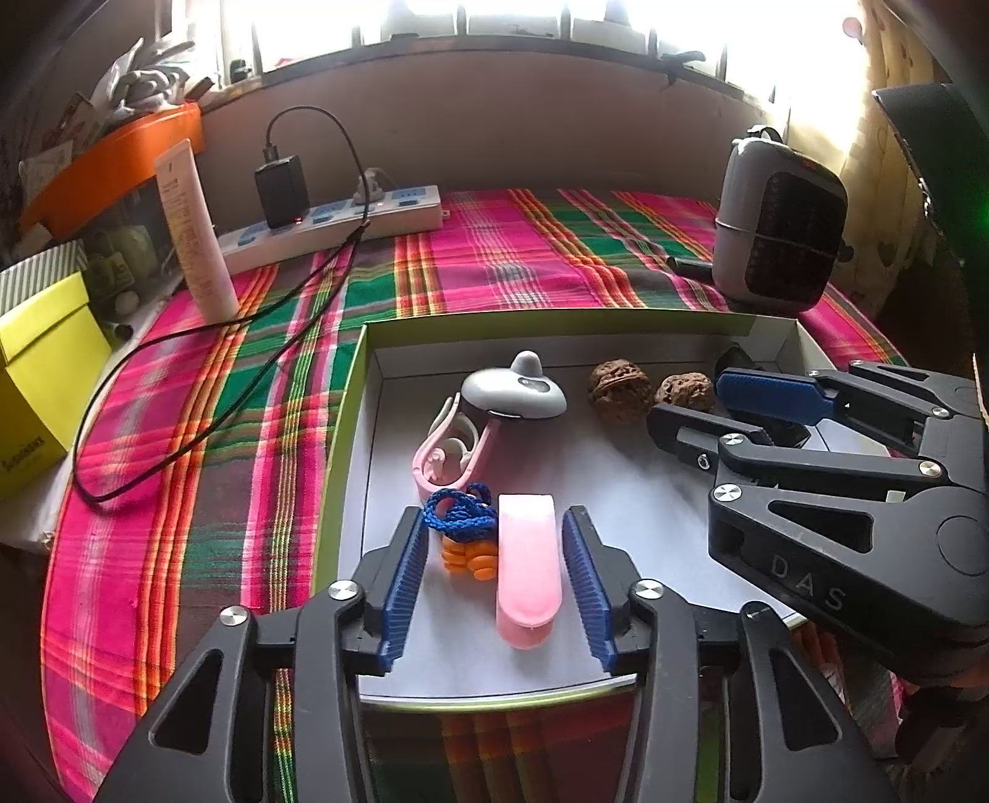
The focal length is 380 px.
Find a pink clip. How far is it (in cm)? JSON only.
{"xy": [530, 587], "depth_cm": 9.7}
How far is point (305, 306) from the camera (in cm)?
23.6
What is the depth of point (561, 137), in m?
0.410
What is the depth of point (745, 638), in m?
0.055
